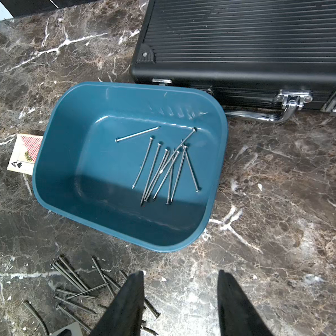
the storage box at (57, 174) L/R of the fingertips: left
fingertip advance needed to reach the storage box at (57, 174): 18.4cm
